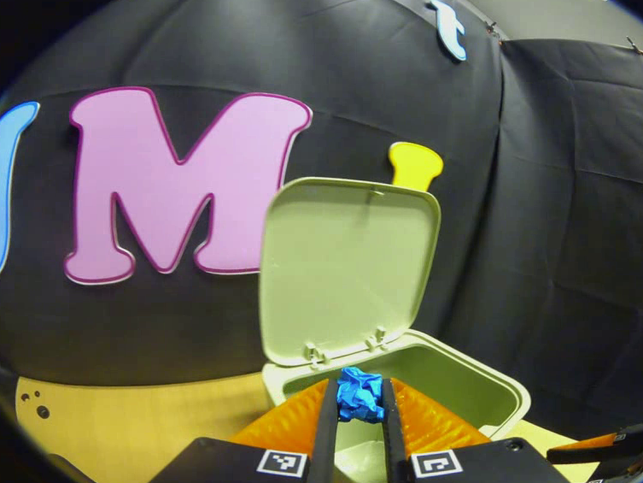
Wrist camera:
[request] need distance the lid at (347, 263) to point (423, 425)
[A] 183 mm [B] 347 mm
[reply] A
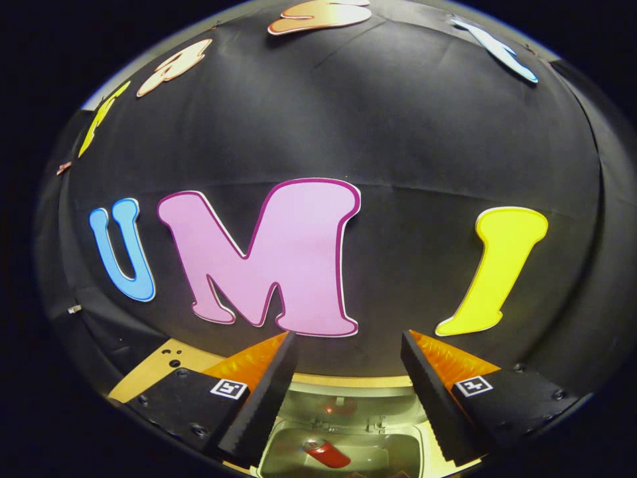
[request] need distance point (243, 339) to point (186, 316)
[A] 91 mm [B] 166 mm
[reply] B
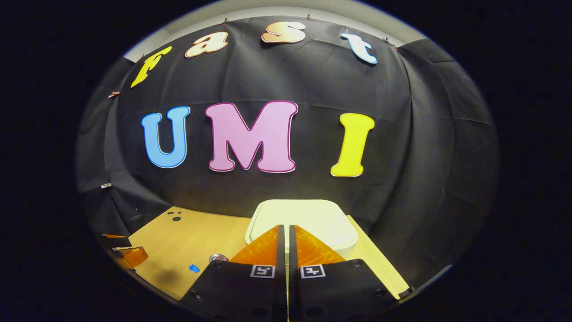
[request] need distance point (251, 182) to point (374, 84)
[A] 1354 mm [B] 742 mm
[reply] B
